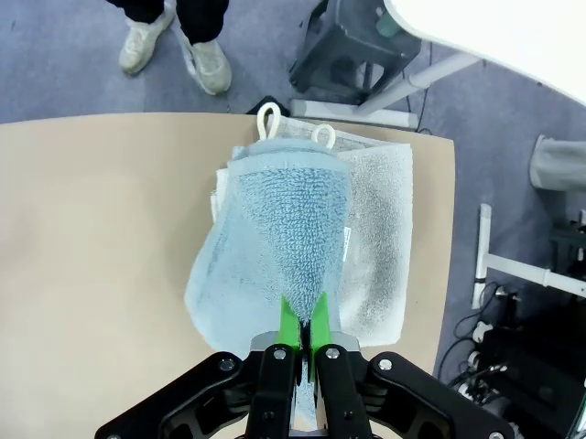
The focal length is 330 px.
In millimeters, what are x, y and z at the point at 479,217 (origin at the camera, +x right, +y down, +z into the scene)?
(854, -45, 1381)

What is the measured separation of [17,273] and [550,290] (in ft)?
7.419

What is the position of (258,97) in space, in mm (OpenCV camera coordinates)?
(-133, -474, 1149)

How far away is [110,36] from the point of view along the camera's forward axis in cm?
100.1

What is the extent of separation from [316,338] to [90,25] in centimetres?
147.0

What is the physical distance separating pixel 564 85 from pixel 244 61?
104.8cm

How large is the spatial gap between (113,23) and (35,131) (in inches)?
44.41

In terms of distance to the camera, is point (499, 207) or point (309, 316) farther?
point (499, 207)

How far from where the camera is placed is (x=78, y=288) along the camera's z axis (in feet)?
0.894

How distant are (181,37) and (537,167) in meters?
1.750

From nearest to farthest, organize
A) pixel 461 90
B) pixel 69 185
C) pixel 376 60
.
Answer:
1. pixel 69 185
2. pixel 376 60
3. pixel 461 90

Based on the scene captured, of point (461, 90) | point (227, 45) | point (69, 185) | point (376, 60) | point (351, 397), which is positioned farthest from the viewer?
point (461, 90)

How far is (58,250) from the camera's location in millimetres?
265

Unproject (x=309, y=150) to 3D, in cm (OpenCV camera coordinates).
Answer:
(0.6, -3.3, 14.0)

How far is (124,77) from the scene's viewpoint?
1.038m

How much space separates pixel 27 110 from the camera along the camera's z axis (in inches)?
37.82

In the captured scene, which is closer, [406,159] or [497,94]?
[406,159]

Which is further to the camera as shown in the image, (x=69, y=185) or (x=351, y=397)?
(x=69, y=185)

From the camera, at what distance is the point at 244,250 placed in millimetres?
146

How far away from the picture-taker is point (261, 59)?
44.68 inches

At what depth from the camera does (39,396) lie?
10.54 inches

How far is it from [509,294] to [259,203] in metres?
1.673

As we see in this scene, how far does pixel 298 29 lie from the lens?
1147 millimetres
